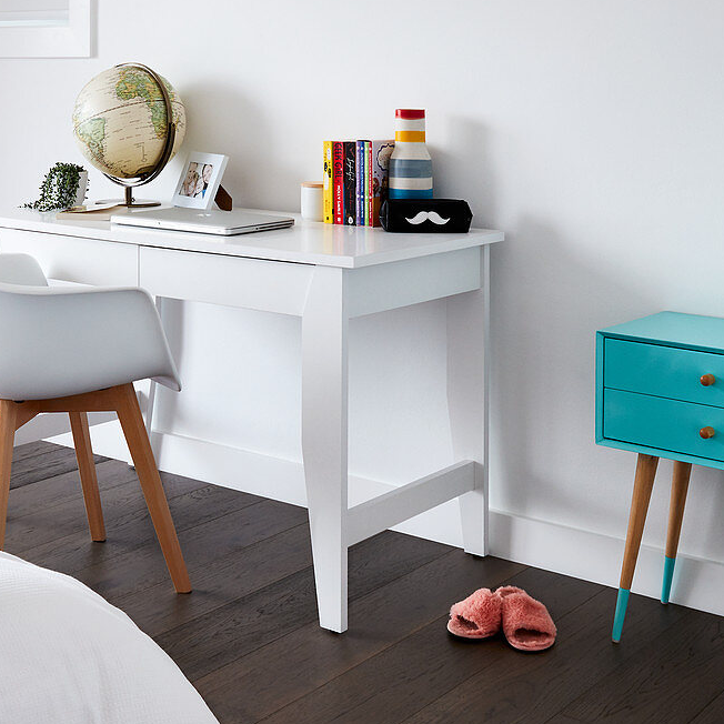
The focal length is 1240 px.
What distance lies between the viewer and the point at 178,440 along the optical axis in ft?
10.4

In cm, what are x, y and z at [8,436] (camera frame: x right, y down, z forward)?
(-69, 14, 237)

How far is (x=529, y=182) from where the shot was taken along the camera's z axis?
2.55 meters

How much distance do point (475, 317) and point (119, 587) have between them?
92 centimetres

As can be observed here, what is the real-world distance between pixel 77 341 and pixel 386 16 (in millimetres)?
984

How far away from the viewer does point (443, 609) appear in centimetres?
240

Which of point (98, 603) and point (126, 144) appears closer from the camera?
point (98, 603)

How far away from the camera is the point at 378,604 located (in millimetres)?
2417

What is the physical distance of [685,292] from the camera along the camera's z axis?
2.40 meters

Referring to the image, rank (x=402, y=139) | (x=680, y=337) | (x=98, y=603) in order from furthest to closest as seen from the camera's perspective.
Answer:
1. (x=402, y=139)
2. (x=680, y=337)
3. (x=98, y=603)

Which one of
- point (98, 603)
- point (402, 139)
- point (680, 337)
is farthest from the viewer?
point (402, 139)

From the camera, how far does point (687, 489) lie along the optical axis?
2.39m

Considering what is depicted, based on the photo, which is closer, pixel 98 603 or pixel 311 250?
pixel 98 603

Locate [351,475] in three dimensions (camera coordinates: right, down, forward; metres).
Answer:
(-0.03, 0.27, 2.91)

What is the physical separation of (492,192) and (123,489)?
1.18m

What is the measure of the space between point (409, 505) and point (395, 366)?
44 centimetres

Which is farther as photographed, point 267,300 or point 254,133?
point 254,133

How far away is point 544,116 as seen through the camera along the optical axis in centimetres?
250

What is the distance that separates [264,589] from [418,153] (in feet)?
3.05

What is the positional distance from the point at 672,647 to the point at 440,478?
22.2 inches

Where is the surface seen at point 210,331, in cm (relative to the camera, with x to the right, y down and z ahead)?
(-38, -8, 310)

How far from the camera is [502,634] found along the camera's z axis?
2289 millimetres

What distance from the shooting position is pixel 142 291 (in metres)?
2.36
